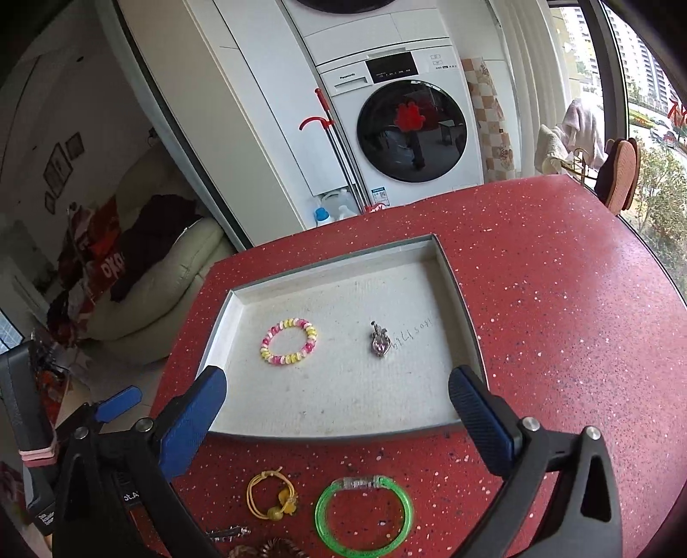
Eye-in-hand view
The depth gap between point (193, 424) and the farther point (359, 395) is 149 mm.
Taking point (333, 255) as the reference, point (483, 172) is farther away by 709 mm.
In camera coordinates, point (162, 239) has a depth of 1019 mm.
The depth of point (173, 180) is 1172 mm.
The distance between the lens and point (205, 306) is 442 mm.
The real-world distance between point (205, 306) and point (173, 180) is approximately 1187 mm.
